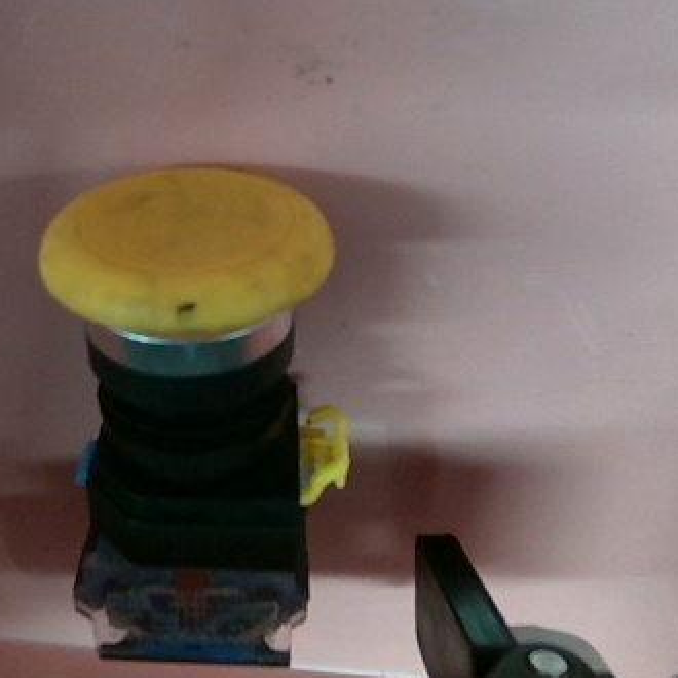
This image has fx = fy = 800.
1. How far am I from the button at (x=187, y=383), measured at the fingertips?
7.4 cm
